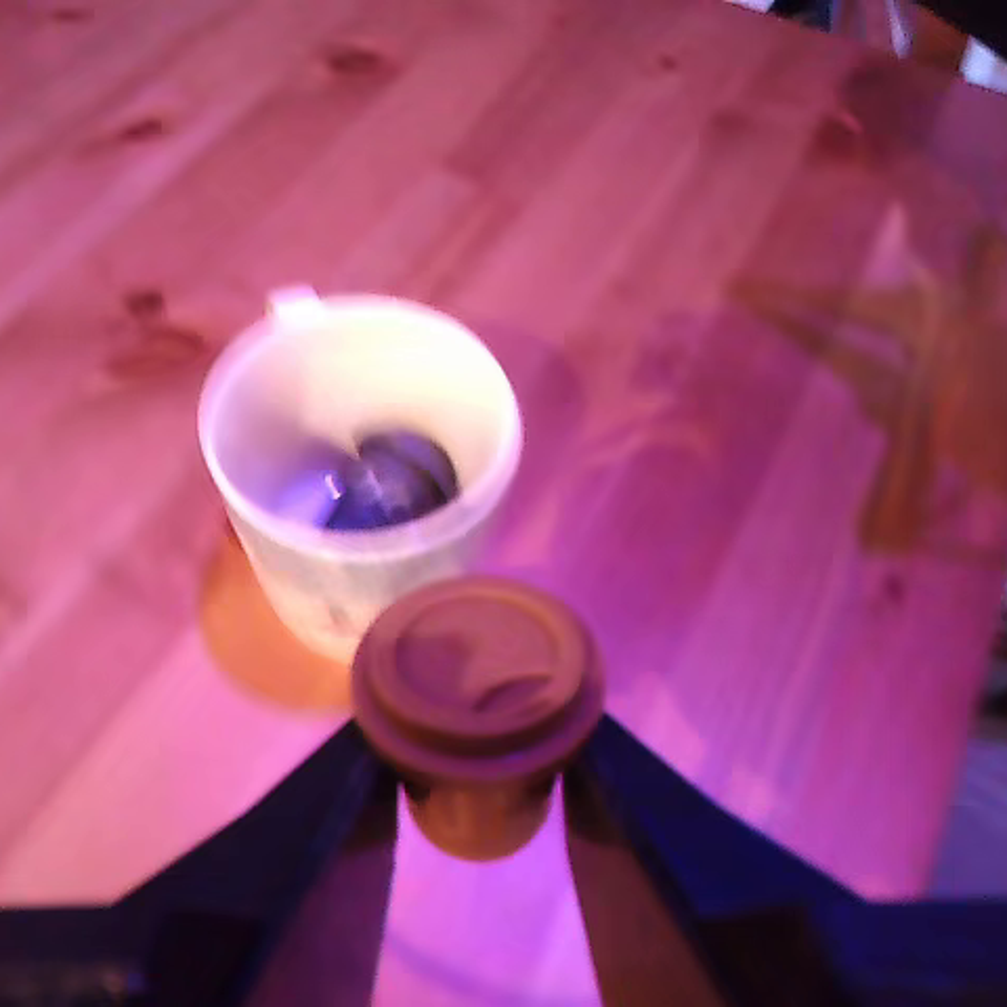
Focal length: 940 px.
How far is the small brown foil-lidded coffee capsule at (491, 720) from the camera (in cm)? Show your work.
Physical span ≈ 2.5 cm
Opposite edges: (358, 648), (565, 760)
Span in pixels = sqrt((565 - 358)^2 + (760 - 648)^2) = 235 px
Depth = focal length * physical span / span in pixels = 940 * 2.5 / 235 = 10.0 cm
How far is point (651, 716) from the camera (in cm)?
28.8
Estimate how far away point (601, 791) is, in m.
0.098
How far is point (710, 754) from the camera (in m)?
0.282
